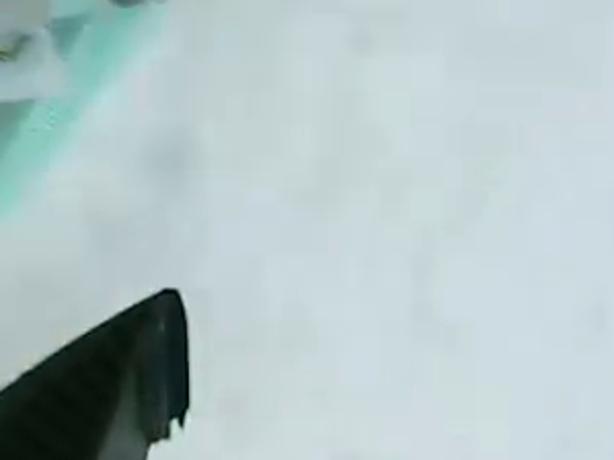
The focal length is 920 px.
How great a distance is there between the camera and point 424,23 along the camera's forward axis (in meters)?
0.205

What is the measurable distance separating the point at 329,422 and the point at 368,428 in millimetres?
10

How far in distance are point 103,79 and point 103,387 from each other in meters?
0.101

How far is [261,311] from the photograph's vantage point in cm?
22.1

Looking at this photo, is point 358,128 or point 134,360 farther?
point 358,128

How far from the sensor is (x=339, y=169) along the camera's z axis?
213 millimetres

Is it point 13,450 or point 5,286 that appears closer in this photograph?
point 13,450

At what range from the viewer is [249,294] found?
21.9 cm

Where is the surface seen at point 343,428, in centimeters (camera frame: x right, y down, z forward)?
(0.9, 4.9, 23.5)

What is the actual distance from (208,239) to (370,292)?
42mm

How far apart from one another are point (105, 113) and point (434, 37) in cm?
7.5

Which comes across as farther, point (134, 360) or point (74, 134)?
point (74, 134)

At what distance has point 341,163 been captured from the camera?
0.213 meters

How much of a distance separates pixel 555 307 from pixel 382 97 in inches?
2.77

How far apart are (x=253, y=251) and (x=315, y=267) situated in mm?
15

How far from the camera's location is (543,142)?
22.0cm

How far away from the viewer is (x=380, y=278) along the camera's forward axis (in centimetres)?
22.4

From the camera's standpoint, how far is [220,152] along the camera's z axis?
206 mm

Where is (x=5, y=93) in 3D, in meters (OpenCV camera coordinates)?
(-0.063, -0.029, 0.189)

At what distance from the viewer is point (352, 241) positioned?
8.64 inches

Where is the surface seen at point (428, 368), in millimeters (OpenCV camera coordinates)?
(30, 34, 234)
